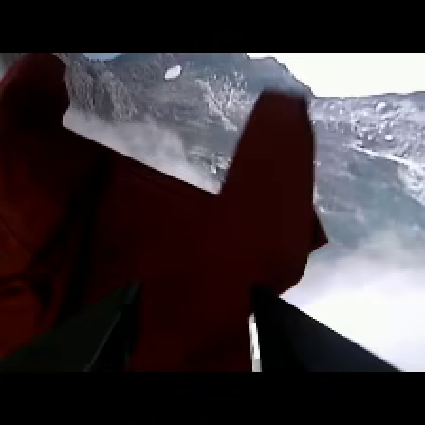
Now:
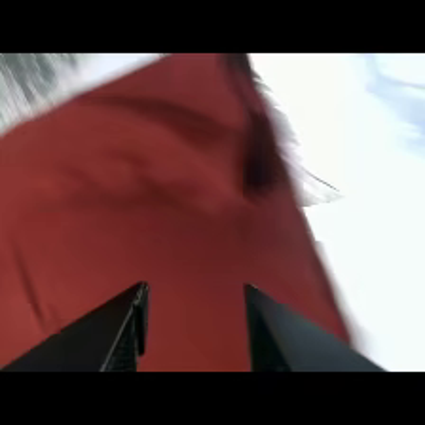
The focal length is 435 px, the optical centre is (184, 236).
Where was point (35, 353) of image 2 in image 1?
on the gripper
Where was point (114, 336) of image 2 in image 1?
on the gripper
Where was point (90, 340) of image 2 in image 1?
on the gripper
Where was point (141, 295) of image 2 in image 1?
on the gripper
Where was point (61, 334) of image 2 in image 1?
on the gripper
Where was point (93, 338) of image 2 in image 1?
on the gripper
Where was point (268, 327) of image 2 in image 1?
on the gripper
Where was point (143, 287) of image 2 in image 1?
on the gripper
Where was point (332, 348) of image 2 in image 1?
on the gripper
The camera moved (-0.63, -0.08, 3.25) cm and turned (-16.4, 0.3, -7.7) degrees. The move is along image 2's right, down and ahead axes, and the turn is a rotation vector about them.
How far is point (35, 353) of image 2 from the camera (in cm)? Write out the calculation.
Same point in image 1: it moves with the camera, so can't triangulate
Depth ≈ 10.6 cm
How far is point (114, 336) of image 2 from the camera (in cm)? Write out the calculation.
Same point in image 1: it moves with the camera, so can't triangulate
Depth ≈ 12.2 cm
